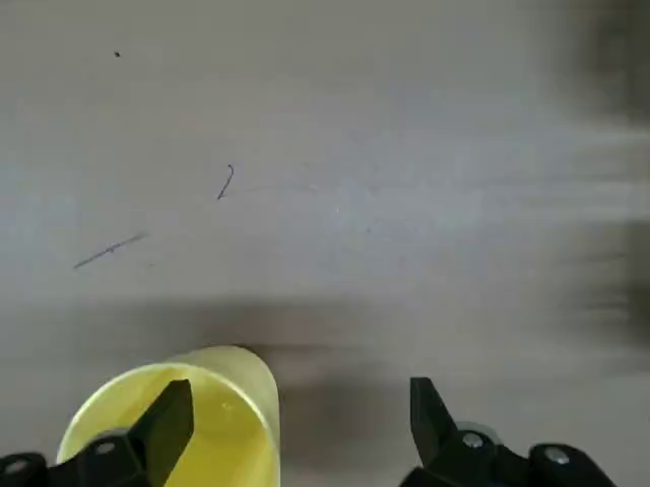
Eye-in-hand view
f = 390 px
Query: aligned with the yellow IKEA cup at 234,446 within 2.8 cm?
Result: no
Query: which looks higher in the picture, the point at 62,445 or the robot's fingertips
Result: The robot's fingertips.
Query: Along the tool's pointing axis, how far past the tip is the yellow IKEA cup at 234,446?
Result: About 3.5 cm.
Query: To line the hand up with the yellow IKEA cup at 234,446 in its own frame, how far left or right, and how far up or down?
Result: Left by 3.8 cm; down by 5.1 cm.
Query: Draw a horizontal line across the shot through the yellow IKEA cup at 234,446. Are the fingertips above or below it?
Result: Above.
